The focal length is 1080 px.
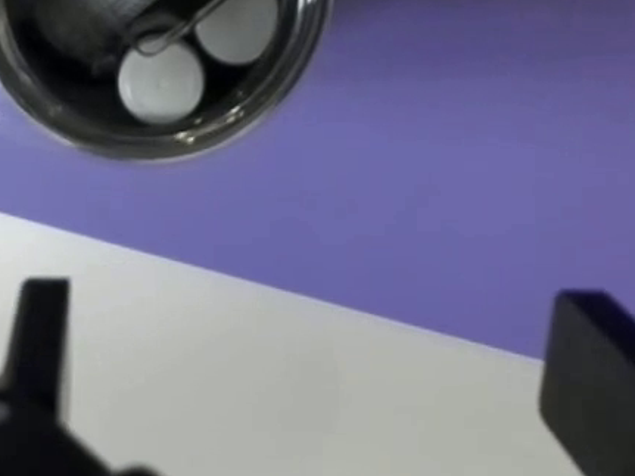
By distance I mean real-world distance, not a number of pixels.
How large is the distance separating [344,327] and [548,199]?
84mm

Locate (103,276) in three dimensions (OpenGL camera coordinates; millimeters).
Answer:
(-75, -14, -375)

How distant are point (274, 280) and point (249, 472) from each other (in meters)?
0.078

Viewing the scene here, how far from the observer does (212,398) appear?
39.9 cm

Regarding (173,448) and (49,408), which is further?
(173,448)

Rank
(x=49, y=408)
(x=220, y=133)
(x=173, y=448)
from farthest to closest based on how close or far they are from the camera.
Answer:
(x=173, y=448) > (x=220, y=133) > (x=49, y=408)

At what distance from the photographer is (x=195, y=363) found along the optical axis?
0.393 m

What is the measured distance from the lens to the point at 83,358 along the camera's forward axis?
0.384 meters

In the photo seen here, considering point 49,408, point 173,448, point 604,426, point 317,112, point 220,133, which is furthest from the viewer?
point 173,448

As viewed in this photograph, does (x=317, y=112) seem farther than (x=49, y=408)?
Yes

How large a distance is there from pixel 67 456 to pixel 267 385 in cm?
29.4

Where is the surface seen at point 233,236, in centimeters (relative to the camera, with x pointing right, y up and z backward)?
(-3.0, 0.0, -37.9)

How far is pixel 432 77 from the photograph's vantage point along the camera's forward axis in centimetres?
37.7

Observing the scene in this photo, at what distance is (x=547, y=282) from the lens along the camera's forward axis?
1.347 feet

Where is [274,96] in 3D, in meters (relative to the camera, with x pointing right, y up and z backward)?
(-0.010, 0.031, -0.241)

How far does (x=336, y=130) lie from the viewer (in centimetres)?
37.5

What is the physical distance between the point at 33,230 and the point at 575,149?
19.0 centimetres

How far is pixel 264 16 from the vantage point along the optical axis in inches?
9.44

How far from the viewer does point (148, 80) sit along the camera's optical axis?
0.770 feet

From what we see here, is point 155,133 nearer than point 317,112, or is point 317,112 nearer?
point 155,133

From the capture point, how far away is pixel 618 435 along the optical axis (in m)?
0.154

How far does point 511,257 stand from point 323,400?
0.279 feet

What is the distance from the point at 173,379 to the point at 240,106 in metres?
0.176
